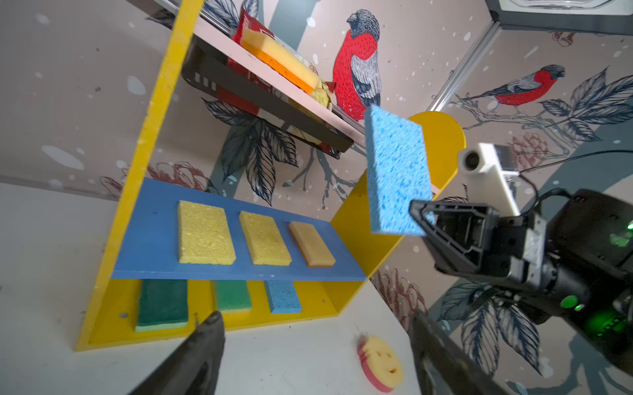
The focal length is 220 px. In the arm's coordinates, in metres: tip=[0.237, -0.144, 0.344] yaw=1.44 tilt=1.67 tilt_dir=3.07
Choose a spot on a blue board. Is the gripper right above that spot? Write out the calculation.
Blue board: pixel (155, 223)
Where the gripper would land: below the picture
Gap right in the picture ≈ -0.167 m
Gap up in the picture ≈ 0.228 m
Picture right, in the arm's axes = (cos(yaw), sin(yaw)) = (cos(1.44), sin(1.44)) = (0.130, 0.991)
Picture up, in the arm's axes = (-sin(yaw), cos(yaw)) = (-0.991, 0.130)
Move = gap right × picture right + gap up × picture up = -0.167 × (0.130, 0.991) + 0.228 × (-0.991, 0.130) = (-0.248, -0.136) m
Target = tip + move = (0.237, -0.144) + (-0.248, -0.136) = (-0.011, -0.280) m
Length of the move = √((-0.248)² + (-0.136)²) = 0.283 m
Lined up (within 0.02 m)? 0.283 ≥ 0.02, so no
